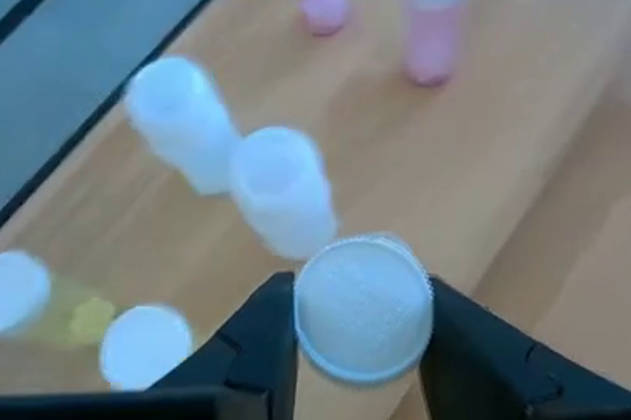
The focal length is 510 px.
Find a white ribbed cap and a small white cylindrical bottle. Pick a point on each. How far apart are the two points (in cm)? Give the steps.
White ribbed cap: at (5, 292), depth ≈ 17.0 cm
Small white cylindrical bottle: at (180, 117), depth ≈ 18.7 cm
Difference across the image ≈ 8.2 cm
Depth difference = 18.7 - 17.0 = 1.7 cm
Straight-line distance = √(difference across the image² + depth difference²) = √(8.2² + 1.7²) = 8.4 cm
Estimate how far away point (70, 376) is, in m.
0.216
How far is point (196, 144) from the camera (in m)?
0.199
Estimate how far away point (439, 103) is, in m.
0.239
